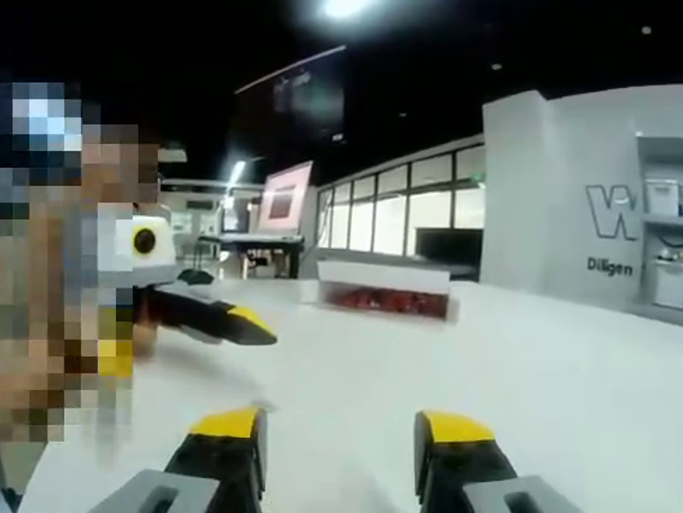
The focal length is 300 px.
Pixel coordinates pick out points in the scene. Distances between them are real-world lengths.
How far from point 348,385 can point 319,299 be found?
0.336 m

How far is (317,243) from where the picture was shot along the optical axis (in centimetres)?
555.0

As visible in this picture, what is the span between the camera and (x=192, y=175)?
189.23 inches

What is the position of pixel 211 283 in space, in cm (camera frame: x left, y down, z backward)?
(33.5, 6.6, -70.5)

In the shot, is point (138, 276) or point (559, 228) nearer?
point (138, 276)

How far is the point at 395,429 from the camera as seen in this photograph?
172 mm

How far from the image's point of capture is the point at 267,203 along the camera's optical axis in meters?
1.093

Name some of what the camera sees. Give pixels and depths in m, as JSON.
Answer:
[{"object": "bare table", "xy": [563, 373], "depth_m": 0.234}]

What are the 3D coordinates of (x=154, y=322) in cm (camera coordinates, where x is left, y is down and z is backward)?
(18.1, 6.1, -23.7)

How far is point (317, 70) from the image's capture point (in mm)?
832

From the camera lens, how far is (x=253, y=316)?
224 mm

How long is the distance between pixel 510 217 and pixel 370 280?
7.850 feet

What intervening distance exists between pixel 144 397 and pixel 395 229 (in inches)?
181.07

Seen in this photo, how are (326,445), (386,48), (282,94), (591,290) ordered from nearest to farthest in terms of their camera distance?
(326,445) → (282,94) → (591,290) → (386,48)

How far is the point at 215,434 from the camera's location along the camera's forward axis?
0.241ft

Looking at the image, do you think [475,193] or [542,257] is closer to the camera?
[542,257]

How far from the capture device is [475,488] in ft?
0.162

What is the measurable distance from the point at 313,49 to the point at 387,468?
116.11 inches
